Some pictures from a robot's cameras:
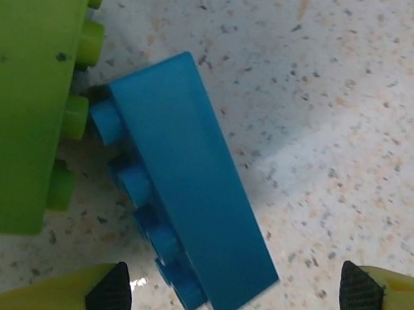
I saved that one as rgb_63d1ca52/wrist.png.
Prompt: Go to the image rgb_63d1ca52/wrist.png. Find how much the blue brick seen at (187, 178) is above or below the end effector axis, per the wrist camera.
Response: Up 2.7 cm.

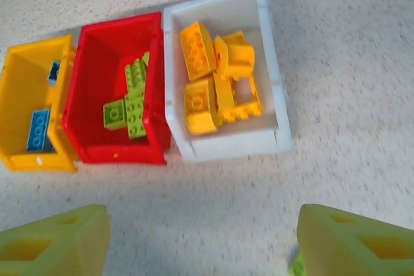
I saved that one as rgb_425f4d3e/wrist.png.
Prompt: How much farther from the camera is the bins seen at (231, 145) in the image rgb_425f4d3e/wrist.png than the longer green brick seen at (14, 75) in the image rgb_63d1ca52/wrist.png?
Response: 25.0 cm.

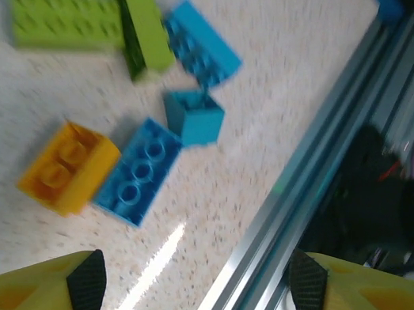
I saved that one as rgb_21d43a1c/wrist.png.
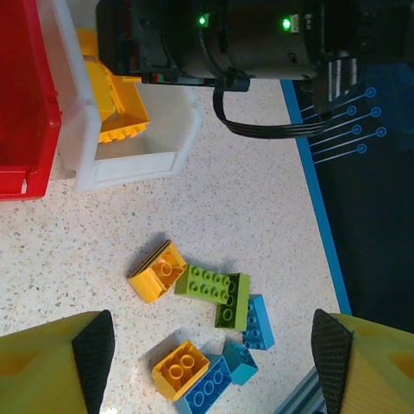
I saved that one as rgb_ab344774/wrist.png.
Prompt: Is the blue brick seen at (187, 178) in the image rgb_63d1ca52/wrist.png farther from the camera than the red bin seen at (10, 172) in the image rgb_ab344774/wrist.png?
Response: No.

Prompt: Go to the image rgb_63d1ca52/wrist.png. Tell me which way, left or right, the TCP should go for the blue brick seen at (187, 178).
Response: Left.

